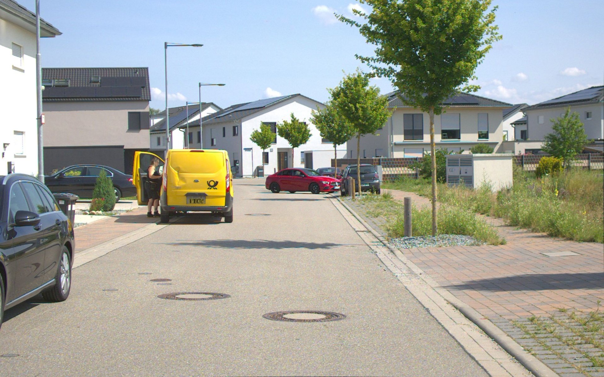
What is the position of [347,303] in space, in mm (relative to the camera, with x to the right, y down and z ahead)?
(540, 1341, 12280)

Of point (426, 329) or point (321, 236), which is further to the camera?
point (321, 236)

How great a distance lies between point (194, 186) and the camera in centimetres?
2846

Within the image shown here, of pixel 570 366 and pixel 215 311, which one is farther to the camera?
pixel 215 311

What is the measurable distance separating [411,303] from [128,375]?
5089 mm

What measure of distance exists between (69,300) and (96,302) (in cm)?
30

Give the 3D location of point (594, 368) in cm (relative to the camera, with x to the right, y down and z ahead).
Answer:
(219, 136, 804)

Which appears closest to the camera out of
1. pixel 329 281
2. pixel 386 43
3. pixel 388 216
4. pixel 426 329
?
pixel 426 329

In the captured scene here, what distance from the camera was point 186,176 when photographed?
28496 mm

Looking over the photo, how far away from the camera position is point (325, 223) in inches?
1146

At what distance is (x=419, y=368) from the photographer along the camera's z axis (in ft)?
27.1

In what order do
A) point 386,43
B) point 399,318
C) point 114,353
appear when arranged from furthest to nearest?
point 386,43 > point 399,318 > point 114,353

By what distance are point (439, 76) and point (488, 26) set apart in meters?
1.30

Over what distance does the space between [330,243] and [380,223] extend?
710 cm

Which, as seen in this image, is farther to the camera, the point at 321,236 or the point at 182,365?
the point at 321,236

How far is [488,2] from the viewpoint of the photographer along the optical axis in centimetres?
2001

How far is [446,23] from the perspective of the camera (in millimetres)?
19864

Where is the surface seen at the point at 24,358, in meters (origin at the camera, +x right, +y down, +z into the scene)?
(-2.19, 1.37, 8.55)

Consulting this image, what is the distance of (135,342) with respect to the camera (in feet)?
30.7

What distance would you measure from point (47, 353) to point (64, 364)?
582mm

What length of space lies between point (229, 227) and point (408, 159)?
43.0m

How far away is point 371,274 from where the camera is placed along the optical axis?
613 inches

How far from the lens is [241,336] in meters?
9.75
